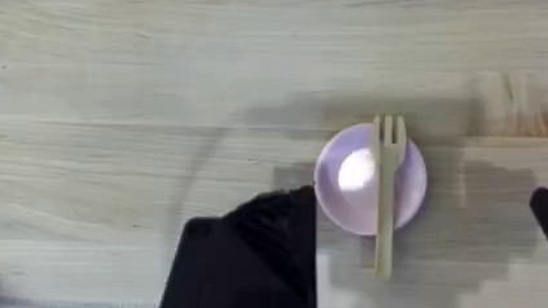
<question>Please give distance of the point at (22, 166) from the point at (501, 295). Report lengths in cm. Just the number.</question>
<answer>37.3</answer>
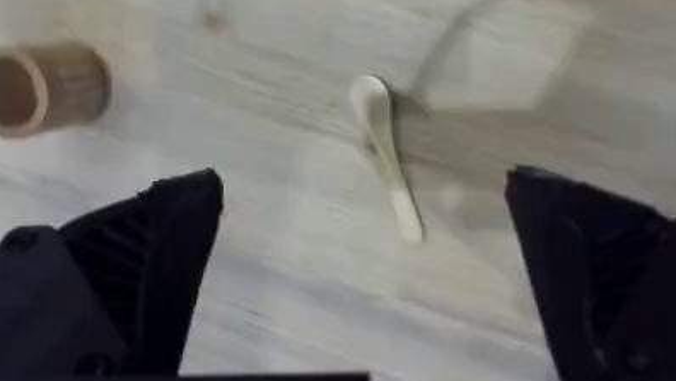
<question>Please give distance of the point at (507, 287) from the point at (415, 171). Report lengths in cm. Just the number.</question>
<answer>9.5</answer>
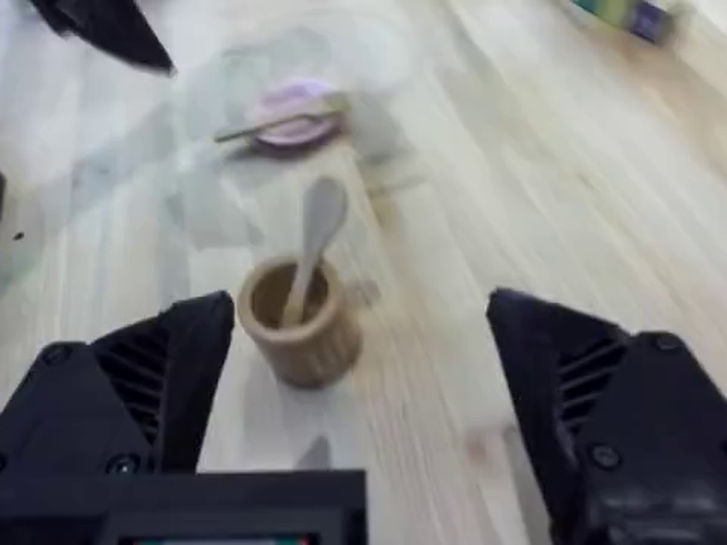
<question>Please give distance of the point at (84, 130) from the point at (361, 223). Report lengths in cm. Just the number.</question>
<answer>28.5</answer>
